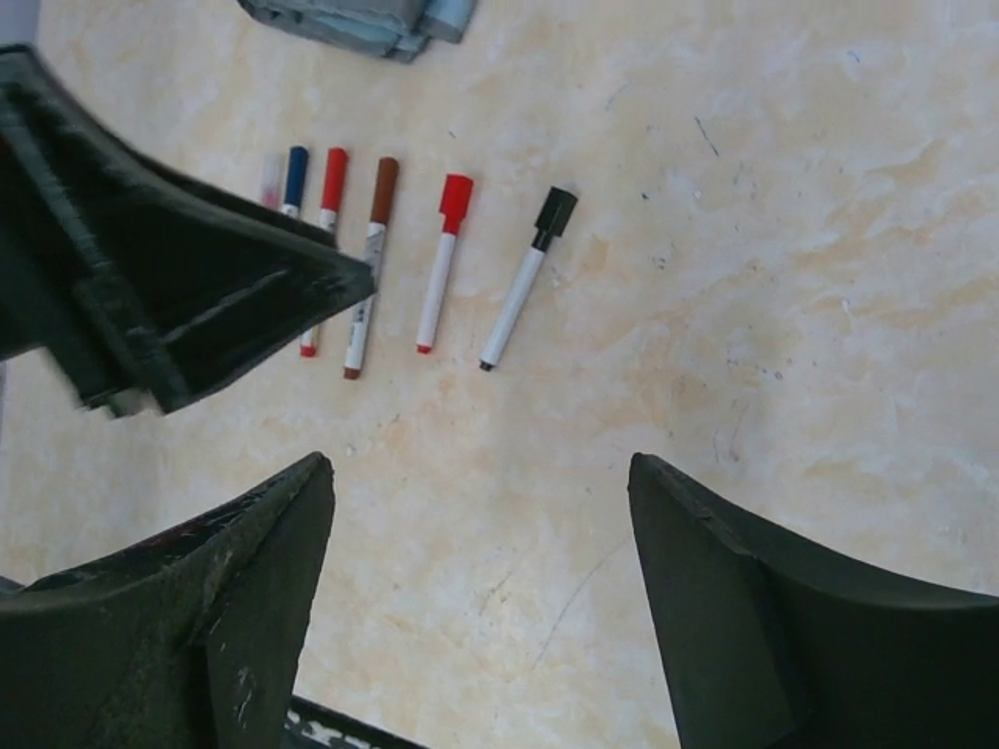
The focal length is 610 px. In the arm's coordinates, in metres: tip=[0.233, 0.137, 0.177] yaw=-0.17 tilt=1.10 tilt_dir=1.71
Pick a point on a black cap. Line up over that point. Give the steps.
Black cap: pixel (559, 203)
Going straight down, the gripper lands at: (669, 465)
Error right in the picture ≈ -0.048 m
Error up in the picture ≈ 0.135 m
Picture right, in the arm's axes = (cos(yaw), sin(yaw)) = (cos(-0.17), sin(-0.17)) = (0.986, -0.169)
Picture up, in the arm's axes = (-sin(yaw), cos(yaw)) = (0.169, 0.986)
Move = error right · picture right + error up · picture up = -0.048 · (0.986, -0.169) + 0.135 · (0.169, 0.986) = (-0.025, 0.141) m
New position = tip + move = (0.233, 0.137) + (-0.025, 0.141) = (0.208, 0.278) m
Length of the move = √((-0.025)² + 0.141²) = 0.143 m
Lined up before the move (within 0.02 m)? 0.143 ≥ 0.02, so no
